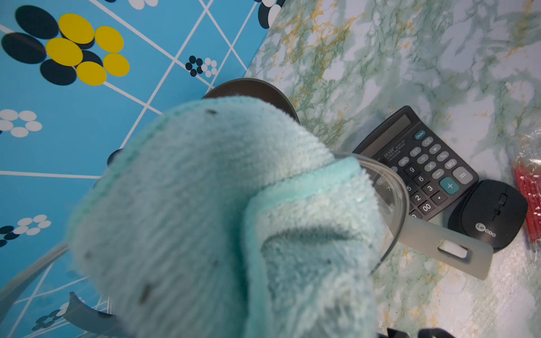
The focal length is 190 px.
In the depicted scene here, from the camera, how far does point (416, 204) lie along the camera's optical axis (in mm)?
286

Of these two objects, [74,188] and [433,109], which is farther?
[74,188]

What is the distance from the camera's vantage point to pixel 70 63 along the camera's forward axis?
269 millimetres

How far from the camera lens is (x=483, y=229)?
0.249m

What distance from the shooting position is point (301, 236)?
6.1 centimetres

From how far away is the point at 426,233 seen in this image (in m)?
0.196

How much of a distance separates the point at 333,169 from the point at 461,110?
362mm

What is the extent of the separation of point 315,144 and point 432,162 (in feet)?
1.001

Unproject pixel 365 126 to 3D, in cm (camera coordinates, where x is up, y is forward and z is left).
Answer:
(5.6, 35.0, -15.8)

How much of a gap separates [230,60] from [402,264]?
0.518 metres

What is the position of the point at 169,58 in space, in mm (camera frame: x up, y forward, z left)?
(181, 360, 210)

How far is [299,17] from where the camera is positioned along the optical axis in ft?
1.481

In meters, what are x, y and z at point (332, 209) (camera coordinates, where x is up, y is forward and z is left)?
(-0.015, 0.062, -0.018)

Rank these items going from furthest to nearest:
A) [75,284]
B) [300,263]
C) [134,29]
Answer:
[75,284], [134,29], [300,263]

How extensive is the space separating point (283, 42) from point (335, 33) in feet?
0.404

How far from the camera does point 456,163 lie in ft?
0.902

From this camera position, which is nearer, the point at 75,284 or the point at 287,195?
the point at 287,195

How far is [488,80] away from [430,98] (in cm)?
7.6

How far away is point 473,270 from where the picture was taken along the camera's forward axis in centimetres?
16.9

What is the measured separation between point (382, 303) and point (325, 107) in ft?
1.088

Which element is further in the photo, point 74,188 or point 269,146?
point 74,188

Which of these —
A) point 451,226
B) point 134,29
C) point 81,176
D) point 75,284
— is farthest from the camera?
point 75,284

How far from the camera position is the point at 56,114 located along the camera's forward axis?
11.15 inches
